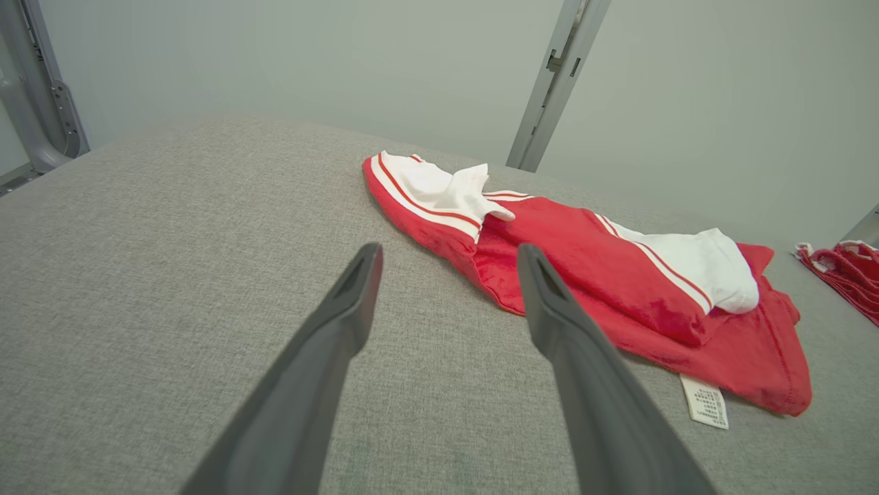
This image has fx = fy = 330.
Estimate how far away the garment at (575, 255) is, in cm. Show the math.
True size ≈ 35.8 cm
Endpoints: (365, 176), (798, 340)
Size in pixels = √((798 - 365)² + (340 - 176)²) = 463 px
Depth = focal length × true size / size in pixels = 330 × 35.8 / 463 = 25.5 cm
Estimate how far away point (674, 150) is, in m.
0.743
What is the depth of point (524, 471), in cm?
16.2
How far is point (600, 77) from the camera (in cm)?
66.3
